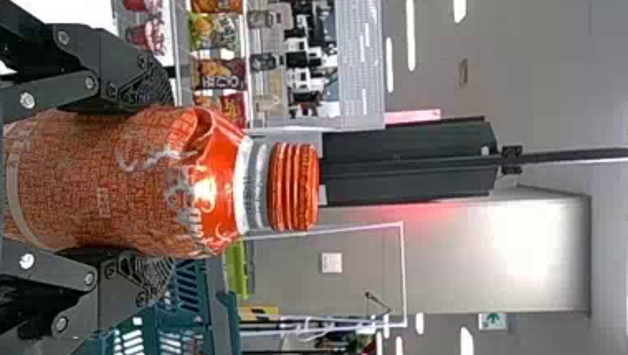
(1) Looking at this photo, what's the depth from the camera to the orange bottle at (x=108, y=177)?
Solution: The orange bottle at (x=108, y=177) sits about 126 millimetres away.
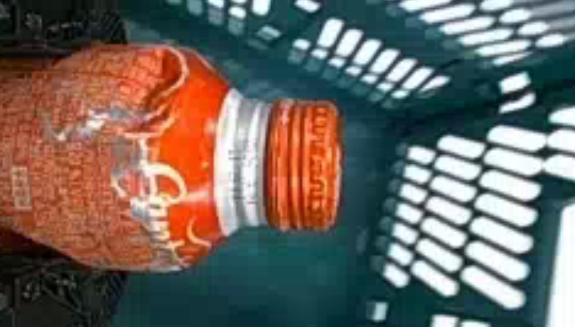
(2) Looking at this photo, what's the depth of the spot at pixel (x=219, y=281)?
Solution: The spot at pixel (x=219, y=281) sits about 337 millimetres away.
